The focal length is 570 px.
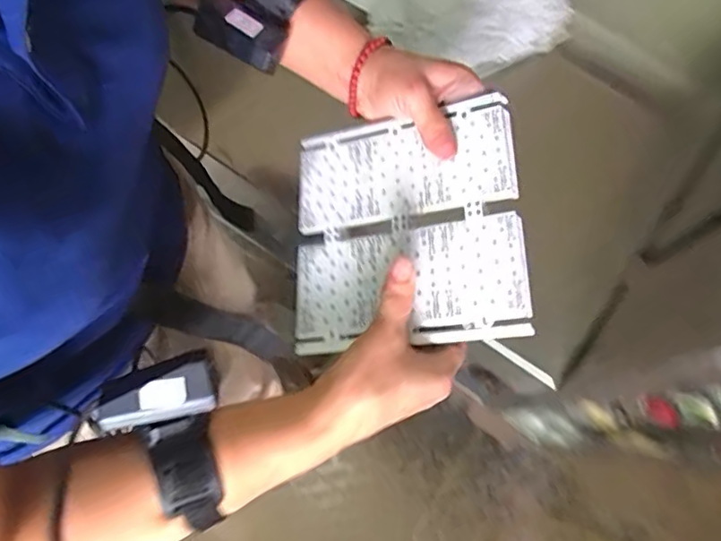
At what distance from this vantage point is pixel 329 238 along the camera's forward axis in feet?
1.42

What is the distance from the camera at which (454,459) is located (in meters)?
1.24

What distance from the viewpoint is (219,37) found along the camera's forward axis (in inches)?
16.54

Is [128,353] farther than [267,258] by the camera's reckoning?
No

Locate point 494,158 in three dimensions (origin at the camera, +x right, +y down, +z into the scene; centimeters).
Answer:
(9.3, -7.8, 40.8)

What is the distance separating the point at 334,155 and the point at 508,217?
0.482ft

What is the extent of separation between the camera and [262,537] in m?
1.18

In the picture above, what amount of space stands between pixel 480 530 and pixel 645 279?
2.457ft

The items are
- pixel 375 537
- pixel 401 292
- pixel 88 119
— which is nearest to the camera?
pixel 88 119

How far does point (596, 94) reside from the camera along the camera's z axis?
1.05 m

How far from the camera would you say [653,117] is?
95.8cm

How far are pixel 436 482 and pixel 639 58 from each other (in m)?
0.89

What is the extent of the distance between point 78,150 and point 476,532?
1.16 m

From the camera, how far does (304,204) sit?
45.1 cm

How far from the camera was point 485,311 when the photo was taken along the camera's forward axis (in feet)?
1.23

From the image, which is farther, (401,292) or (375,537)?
(375,537)

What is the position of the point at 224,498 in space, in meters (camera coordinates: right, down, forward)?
(-0.079, 0.131, 0.326)

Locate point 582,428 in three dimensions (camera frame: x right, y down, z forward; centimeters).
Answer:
(40.6, 29.0, 109.1)

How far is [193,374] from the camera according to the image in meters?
0.33

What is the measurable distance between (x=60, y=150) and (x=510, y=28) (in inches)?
23.07

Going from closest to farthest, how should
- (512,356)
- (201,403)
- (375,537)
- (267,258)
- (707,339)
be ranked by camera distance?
(201,403) < (707,339) < (512,356) < (375,537) < (267,258)

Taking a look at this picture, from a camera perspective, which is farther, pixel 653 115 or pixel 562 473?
pixel 562 473

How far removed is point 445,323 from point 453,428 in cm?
93.9
